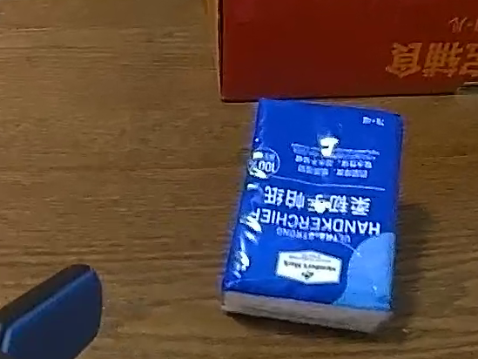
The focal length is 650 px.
Input: Going by the picture alone, is the tissue pack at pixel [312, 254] up or down from the red box at pixel [287, 37]? One word. Answer in JSON.
Output: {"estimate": "down"}
Input: Quick check: is the tissue pack less than 3 cm wide? Answer in JSON.
Output: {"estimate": false}
Input: The tissue pack stays put while the red box at pixel [287, 37] is moved to it. Is that move closer to the camera or farther from the camera? Answer in JSON.
Output: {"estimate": "closer"}
